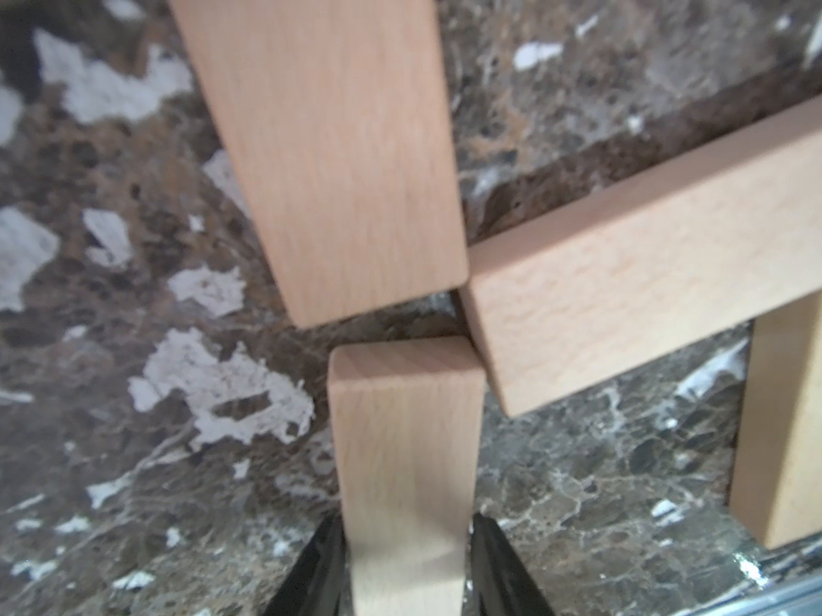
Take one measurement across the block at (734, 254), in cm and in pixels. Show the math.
Physical span ≈ 3.1 cm
Edges: (691, 152), (760, 314)
Span in the image = √((760 - 691)² + (314 - 152)²) = 176 px
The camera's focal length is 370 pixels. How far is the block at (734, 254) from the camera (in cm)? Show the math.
Depth = focal length × physical span / span in the image = 370 × 3.1 / 176 = 6.5 cm
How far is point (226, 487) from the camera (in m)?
0.09
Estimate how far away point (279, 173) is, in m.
0.05
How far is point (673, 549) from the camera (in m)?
0.13
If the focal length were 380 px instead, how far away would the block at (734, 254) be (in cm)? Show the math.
Depth = focal length × physical span / span in the image = 380 × 3.1 / 176 = 6.7 cm
